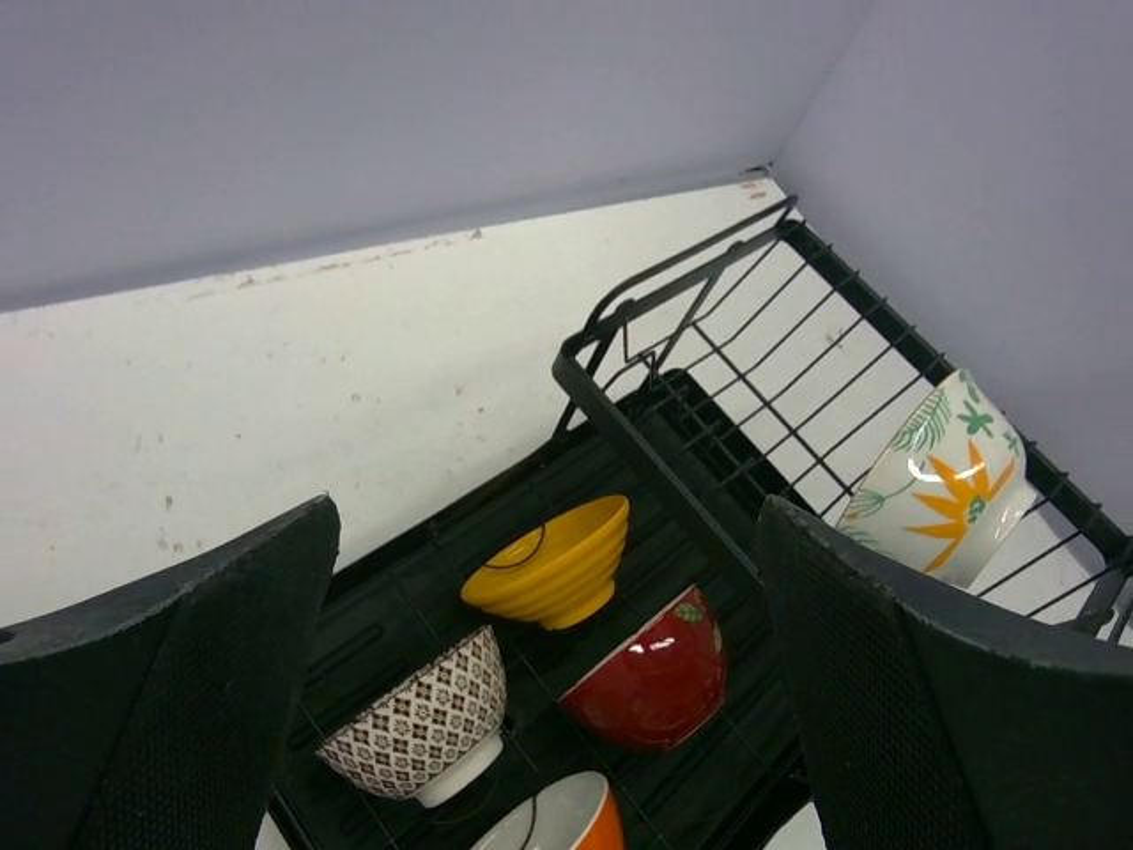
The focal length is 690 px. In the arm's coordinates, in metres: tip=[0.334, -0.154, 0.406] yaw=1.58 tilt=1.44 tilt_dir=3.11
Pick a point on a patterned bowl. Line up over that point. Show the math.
Patterned bowl: pixel (427, 739)
Spot straight below the gripper: (426, 748)
Error right in the image ≈ 0.000 m
Error up in the image ≈ 0.004 m
Image right, in the arm's axes = (cos(yaw), sin(yaw)) = (cos(1.58), sin(1.58)) = (-0.009, 1.000)
Image up, in the arm's axes = (-sin(yaw), cos(yaw)) = (-1.000, -0.009)
Move = error right × image right + error up × image up = 0.000 × (-0.009, 1.000) + 0.004 × (-1.000, -0.009) = (-0.004, 0.000) m
Target = tip + move = (0.334, -0.154) + (-0.004, 0.000) = (0.330, -0.154) m
Length of the move = √((-0.004)² + 0.000²) = 0.004 m
Lined up before the move (within 0.02 m)? 0.004 < 0.02, so yes
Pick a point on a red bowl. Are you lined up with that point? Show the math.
Red bowl: pixel (655, 689)
Spot straight below the gripper: (426, 748)
Error right in the image ≈ 0.126 m
Error up in the image ≈ 0.036 m
Image right, in the arm's axes = (cos(yaw), sin(yaw)) = (cos(1.58), sin(1.58)) = (-0.009, 1.000)
Image up, in the arm's axes = (-sin(yaw), cos(yaw)) = (-1.000, -0.009)
Move = error right × image right + error up × image up = 0.126 × (-0.009, 1.000) + 0.036 × (-1.000, -0.009) = (-0.037, 0.126) m
Target = tip + move = (0.334, -0.154) + (-0.037, 0.126) = (0.297, -0.028) m
Length of the move = √((-0.037)² + 0.126²) = 0.131 m
Lined up (within 0.02 m)? 0.131 ≥ 0.02, so no
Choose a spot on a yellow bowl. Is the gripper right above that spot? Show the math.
Yellow bowl: pixel (549, 579)
Spot straight below the gripper: (426, 748)
Error right in the image ≈ 0.061 m
Error up in the image ≈ 0.093 m
Image right, in the arm's axes = (cos(yaw), sin(yaw)) = (cos(1.58), sin(1.58)) = (-0.009, 1.000)
Image up, in the arm's axes = (-sin(yaw), cos(yaw)) = (-1.000, -0.009)
Move = error right × image right + error up × image up = 0.061 × (-0.009, 1.000) + 0.093 × (-1.000, -0.009) = (-0.094, 0.060) m
Target = tip + move = (0.334, -0.154) + (-0.094, 0.060) = (0.240, -0.094) m
Length of the move = √((-0.094)² + 0.060²) = 0.112 m
Lined up (within 0.02 m)? 0.112 ≥ 0.02, so no
